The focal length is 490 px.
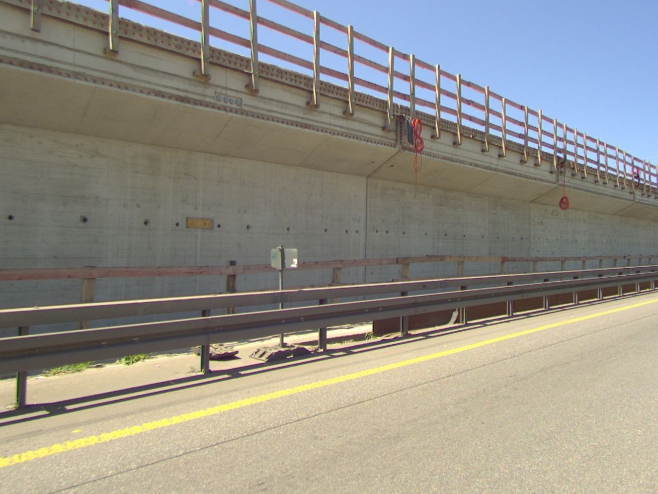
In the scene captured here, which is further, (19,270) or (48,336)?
(48,336)

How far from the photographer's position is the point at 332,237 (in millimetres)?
12344

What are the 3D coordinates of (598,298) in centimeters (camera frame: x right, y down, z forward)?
(803, 148, 1541)

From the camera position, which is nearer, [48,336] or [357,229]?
[48,336]

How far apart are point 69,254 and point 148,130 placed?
8.24 ft

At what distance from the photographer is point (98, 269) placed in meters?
6.74

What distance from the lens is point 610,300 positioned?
14731 millimetres

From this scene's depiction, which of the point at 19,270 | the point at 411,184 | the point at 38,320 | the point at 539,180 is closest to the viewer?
the point at 38,320

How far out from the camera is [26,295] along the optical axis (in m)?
7.54

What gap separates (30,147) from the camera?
300 inches

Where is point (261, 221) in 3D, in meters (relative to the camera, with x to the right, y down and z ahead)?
(-1.51, -0.54, 10.85)

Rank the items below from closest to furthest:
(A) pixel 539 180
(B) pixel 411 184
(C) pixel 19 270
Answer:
(C) pixel 19 270 < (B) pixel 411 184 < (A) pixel 539 180

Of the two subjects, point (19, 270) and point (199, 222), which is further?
point (199, 222)

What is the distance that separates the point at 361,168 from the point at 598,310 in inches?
257

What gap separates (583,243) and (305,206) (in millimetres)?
17468

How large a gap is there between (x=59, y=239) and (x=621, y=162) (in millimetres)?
25019

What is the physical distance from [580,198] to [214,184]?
18241 mm

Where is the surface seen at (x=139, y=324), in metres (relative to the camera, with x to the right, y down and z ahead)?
(-3.49, 1.37, 8.85)

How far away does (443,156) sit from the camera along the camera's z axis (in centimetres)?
1410

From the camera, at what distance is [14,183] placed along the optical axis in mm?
7457

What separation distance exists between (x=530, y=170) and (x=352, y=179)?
8.18 m

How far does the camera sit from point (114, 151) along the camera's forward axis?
8.58 m

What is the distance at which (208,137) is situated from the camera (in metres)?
9.46
